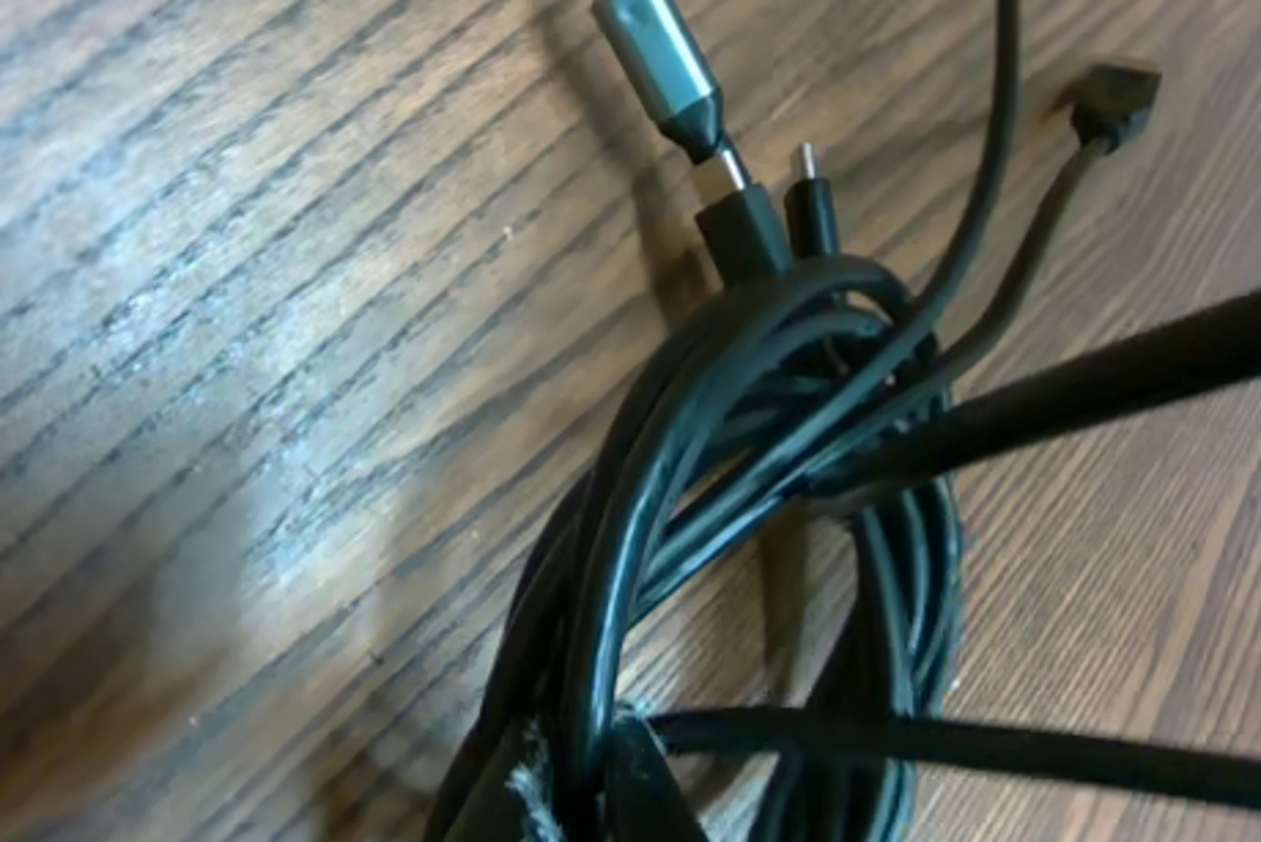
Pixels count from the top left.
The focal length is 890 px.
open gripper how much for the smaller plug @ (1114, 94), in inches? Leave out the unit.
0.7
